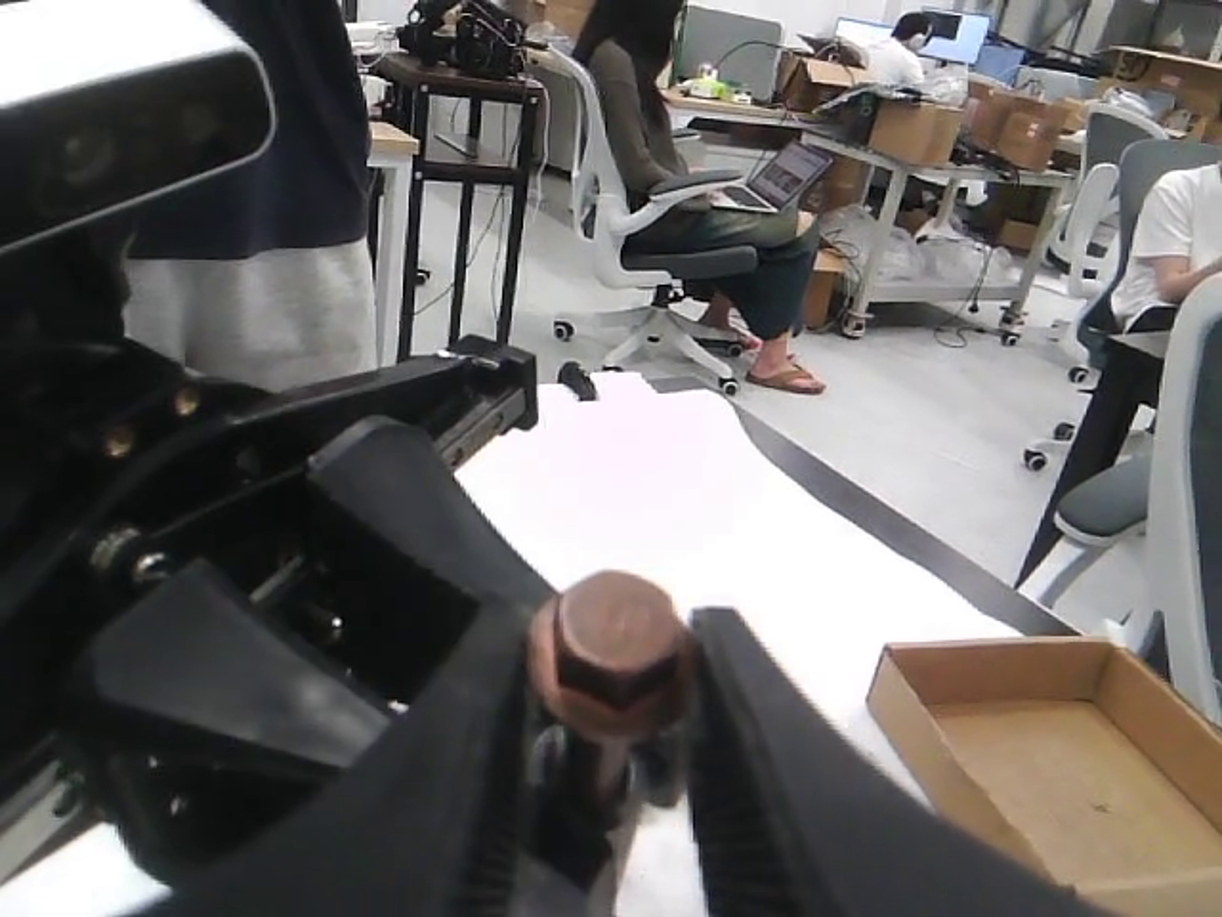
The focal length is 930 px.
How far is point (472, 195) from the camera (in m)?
2.43
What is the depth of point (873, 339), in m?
3.67
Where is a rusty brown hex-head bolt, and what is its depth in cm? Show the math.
Location: (608, 640)
Edges: (611, 574), (611, 738)
Span in the image = 738 - 574 = 164 px
Physical span ≈ 1.8 cm
Depth = focal length · physical span / span in the image = 930 · 1.8 / 164 = 10.2 cm
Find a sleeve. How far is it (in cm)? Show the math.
Location: (613, 71)
Edges: (599, 48), (651, 186)
Span in the image = √((651 - 599)² + (186 - 48)²) = 147 px
Physical span ≈ 38.9 cm
Depth = focal length · physical span / span in the image = 930 · 38.9 / 147 = 246.1 cm
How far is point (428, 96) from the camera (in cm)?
198.0
